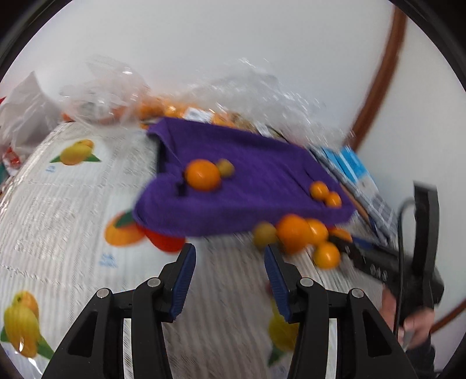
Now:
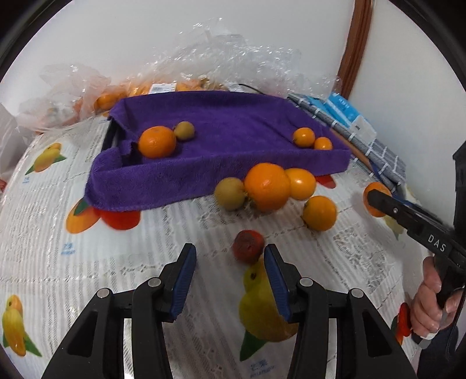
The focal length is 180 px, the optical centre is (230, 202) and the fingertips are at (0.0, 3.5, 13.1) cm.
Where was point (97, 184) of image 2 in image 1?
[152, 207]
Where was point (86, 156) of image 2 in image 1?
[124, 166]
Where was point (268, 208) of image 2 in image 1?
[292, 251]
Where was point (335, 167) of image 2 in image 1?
[341, 219]
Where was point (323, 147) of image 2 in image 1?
[333, 201]
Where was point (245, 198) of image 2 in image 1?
[277, 242]
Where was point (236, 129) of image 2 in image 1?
[264, 174]
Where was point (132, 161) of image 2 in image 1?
[180, 189]
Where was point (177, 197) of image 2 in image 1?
[219, 231]
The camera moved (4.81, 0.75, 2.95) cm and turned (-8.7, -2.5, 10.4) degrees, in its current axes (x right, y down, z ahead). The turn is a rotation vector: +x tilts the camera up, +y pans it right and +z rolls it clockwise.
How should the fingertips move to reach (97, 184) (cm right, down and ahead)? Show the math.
Match in image 1: (152, 207)
Lens distortion: too large to triangulate
Estimated depth ≈ 11.6 cm
Right of the camera ≈ -10.8 cm
Down from the camera ≈ -1.4 cm
From the fingertips = (right, down, depth) − fingertips = (-10.8, -1.4, 11.6) − (0.0, 3.5, 13.1) = (-10.8, -4.9, -1.5) cm
Would closing now pinch that exact spot? no
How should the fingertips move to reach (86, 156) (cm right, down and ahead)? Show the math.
Match in image 1: (124, 166)
Lens distortion: too large to triangulate
Estimated depth ≈ 17.3 cm
Right of the camera ≈ -18.8 cm
Down from the camera ≈ -6.0 cm
From the fingertips = (right, down, depth) − fingertips = (-18.8, -6.0, 17.3) − (0.0, 3.5, 13.1) = (-18.8, -9.5, 4.2) cm
Would closing now pinch that exact spot? no
